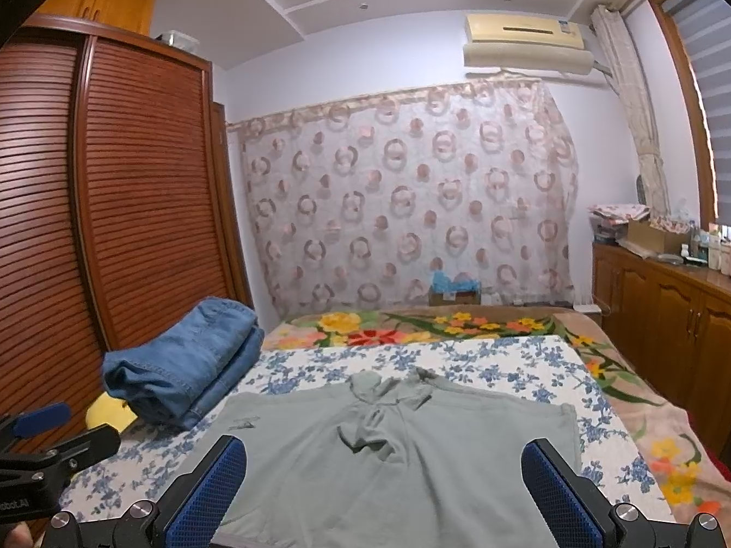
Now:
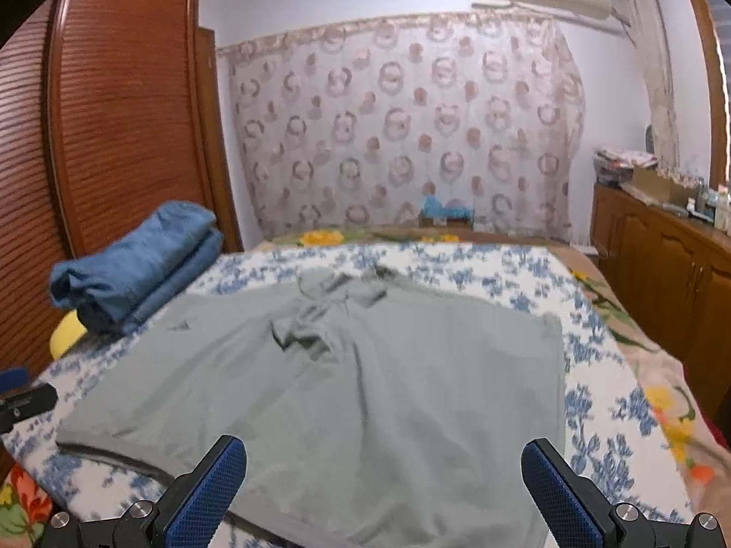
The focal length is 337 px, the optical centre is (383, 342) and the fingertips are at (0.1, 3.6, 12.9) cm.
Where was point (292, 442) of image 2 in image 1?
[381, 530]
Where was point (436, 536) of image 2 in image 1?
out of view
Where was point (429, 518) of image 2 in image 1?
out of view
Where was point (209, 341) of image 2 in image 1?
[282, 443]
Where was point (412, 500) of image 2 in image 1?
out of view
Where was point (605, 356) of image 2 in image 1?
[612, 433]
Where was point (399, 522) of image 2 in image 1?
out of view
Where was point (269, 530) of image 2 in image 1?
out of view
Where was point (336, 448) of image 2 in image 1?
[418, 531]
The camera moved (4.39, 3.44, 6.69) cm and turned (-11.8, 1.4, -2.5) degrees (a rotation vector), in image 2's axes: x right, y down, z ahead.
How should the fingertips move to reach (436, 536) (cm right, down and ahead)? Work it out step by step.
In image 1: out of view, so can't triangulate
Depth ≈ 13.9 cm
Right of the camera ≈ 2.5 cm
Down from the camera ≈ 9.2 cm
From the fingertips = (right, down, depth) - fingertips = (2.5, 9.2, 13.9) - (0.1, 3.6, 12.9) = (2.4, 5.6, 1.0) cm
Is that point where the fingertips would close? no
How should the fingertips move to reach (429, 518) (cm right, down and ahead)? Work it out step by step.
In image 1: out of view, so can't triangulate
Depth ≈ 14.8 cm
Right of the camera ≈ 2.3 cm
Down from the camera ≈ 8.6 cm
From the fingertips = (right, down, depth) - fingertips = (2.3, 8.6, 14.8) - (0.1, 3.6, 12.9) = (2.2, 5.0, 1.9) cm
Is that point where the fingertips would close? no
